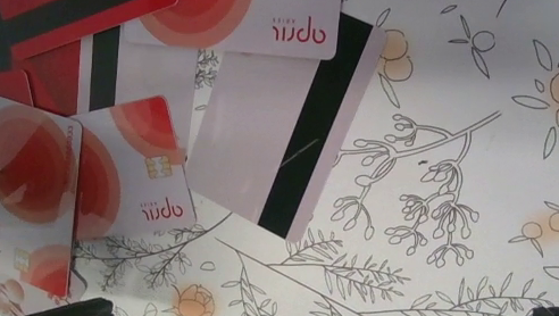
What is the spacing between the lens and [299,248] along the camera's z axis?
0.188 m

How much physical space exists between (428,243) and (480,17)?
7.8 cm

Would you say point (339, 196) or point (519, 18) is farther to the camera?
point (339, 196)

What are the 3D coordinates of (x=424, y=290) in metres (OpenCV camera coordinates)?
(0.052, 0.048, 0.172)

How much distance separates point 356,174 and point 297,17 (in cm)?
5.9

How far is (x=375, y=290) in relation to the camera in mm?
179

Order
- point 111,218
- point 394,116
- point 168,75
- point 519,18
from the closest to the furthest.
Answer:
point 519,18
point 394,116
point 168,75
point 111,218

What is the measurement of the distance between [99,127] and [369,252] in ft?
0.403

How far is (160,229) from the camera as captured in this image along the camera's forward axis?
20.9 cm

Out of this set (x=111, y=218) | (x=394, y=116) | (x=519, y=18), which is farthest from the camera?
(x=111, y=218)

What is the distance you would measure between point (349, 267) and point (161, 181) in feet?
0.274

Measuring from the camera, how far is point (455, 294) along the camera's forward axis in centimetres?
16.8

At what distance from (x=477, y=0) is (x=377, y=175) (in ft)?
0.216

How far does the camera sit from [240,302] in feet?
0.664

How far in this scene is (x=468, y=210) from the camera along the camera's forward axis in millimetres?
161

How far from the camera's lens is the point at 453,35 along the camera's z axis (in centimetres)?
15.2

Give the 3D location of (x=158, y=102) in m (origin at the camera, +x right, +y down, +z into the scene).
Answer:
(-0.047, -0.022, 0.198)

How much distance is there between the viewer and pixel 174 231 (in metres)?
0.208

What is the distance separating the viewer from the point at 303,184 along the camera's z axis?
0.596 ft

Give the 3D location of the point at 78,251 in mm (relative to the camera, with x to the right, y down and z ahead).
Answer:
(-91, 43, 230)

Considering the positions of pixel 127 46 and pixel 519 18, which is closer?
pixel 519 18

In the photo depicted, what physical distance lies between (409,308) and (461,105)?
0.076 meters

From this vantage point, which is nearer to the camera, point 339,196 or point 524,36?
point 524,36
